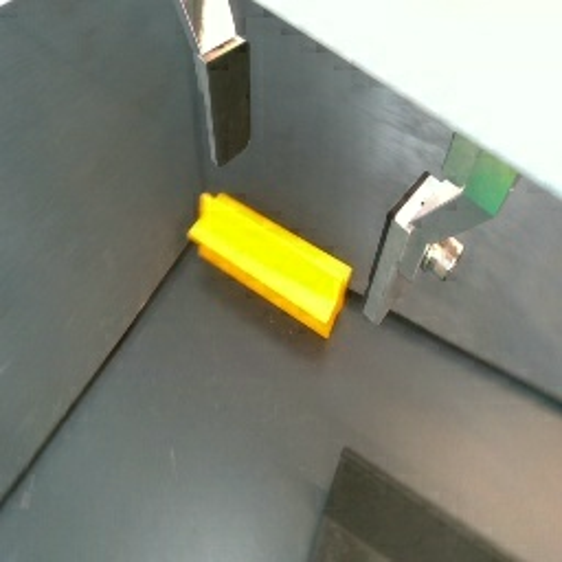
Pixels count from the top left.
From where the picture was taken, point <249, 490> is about 25.5 cm away.
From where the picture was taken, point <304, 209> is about 34.4 cm away.
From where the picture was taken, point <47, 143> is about 27.8 cm away.
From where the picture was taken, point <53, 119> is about 28.2 cm away.
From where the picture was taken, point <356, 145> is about 32.4 cm away.
